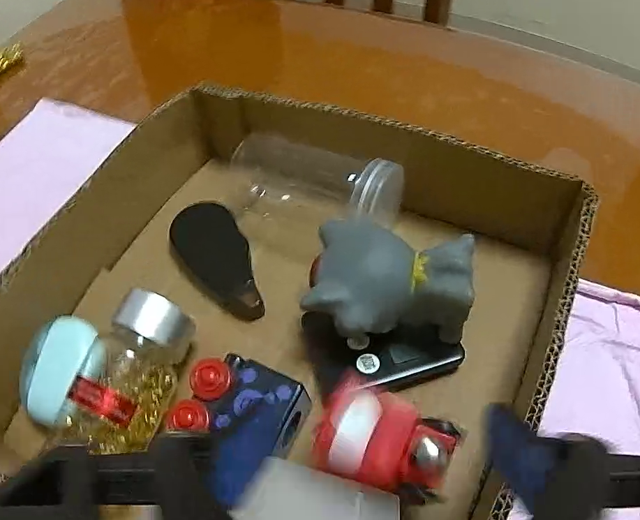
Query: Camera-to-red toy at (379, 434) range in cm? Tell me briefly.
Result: Approximately 16.8 centimetres.
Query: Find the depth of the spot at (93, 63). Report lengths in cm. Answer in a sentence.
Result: That's 49.5 centimetres.
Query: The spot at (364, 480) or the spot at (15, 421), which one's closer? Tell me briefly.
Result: The spot at (364, 480), I think.
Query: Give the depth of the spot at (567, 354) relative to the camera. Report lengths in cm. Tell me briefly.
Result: 24.5 centimetres from the camera.
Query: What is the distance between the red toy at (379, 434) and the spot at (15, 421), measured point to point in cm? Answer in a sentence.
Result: That's roughly 20.4 centimetres.
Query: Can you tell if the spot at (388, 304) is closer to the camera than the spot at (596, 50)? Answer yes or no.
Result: yes
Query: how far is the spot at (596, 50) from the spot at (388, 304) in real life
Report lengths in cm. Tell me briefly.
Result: approx 197.2 centimetres
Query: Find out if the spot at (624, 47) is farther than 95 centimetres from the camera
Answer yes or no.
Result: yes
